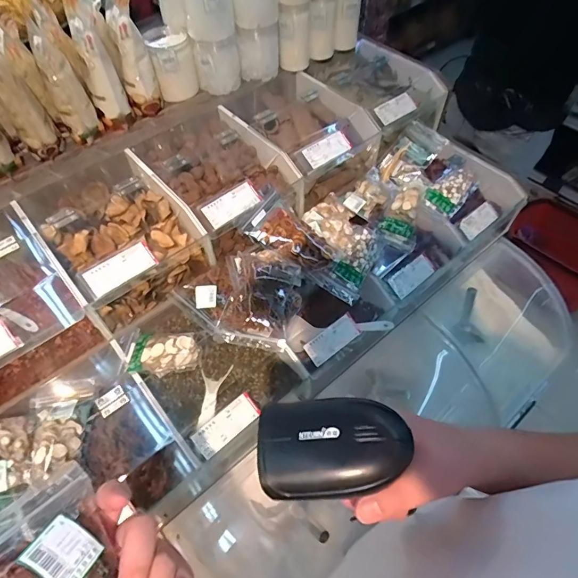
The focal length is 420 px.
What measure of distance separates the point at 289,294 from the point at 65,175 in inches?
16.54

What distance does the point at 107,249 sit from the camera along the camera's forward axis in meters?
0.618

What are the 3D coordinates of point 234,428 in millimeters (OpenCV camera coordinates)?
(-75, 194, 579)

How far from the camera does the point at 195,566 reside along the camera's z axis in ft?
2.424

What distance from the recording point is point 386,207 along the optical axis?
2.518ft

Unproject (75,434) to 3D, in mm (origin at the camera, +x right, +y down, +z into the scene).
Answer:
(-280, 190, 545)

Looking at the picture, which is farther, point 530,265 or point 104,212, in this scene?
point 530,265

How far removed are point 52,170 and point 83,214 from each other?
0.297 feet

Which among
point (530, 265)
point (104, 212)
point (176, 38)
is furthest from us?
point (530, 265)

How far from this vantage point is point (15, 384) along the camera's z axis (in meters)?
0.577

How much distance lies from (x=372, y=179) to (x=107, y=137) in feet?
1.650

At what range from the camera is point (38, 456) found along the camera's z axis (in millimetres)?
517

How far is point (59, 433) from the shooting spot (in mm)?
537

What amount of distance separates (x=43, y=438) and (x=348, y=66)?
881 millimetres

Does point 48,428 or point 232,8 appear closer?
point 48,428

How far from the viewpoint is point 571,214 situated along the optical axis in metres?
1.761

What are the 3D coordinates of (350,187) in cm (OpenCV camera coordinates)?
(11.8, -19.5, 80.2)

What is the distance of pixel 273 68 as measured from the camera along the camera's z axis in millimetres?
836

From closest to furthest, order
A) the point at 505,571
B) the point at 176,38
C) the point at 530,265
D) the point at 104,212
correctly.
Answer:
the point at 505,571
the point at 104,212
the point at 176,38
the point at 530,265

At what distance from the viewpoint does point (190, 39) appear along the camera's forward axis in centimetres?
75.1

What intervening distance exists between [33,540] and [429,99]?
3.123 feet

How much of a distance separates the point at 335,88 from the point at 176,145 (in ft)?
1.101

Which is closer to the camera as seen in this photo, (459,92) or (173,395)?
(173,395)
